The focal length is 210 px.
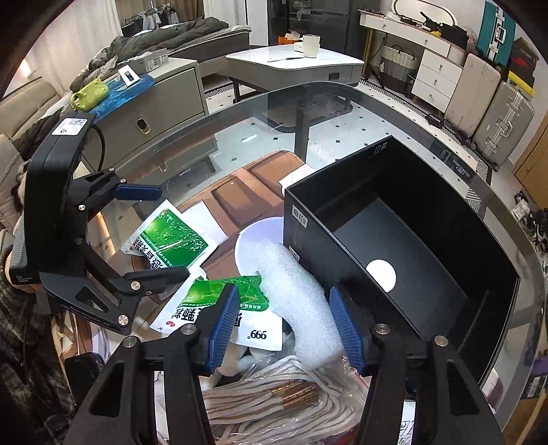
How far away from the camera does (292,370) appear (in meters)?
0.101

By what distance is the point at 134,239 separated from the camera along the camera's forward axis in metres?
0.165

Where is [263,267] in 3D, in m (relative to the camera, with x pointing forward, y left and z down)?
(0.130, 0.013, 0.019)

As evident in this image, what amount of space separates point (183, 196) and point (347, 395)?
9.62 inches

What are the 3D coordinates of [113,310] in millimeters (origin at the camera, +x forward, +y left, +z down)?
(96, 110, 47)

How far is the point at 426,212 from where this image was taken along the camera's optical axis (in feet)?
0.523

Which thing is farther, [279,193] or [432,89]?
[432,89]

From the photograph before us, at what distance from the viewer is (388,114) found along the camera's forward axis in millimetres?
335

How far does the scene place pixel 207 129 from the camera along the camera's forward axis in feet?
0.963

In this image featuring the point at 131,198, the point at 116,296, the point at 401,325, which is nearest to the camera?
the point at 401,325

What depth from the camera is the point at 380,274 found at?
163 mm

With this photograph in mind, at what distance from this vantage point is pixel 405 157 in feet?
0.491

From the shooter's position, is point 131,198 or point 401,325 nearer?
point 401,325

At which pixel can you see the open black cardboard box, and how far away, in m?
(404, 219), 0.187 m

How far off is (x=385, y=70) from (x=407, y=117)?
1.822 metres

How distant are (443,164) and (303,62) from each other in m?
0.804

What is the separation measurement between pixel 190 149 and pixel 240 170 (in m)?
0.129

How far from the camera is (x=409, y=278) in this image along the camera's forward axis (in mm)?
162

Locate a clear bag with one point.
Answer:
(274, 401)
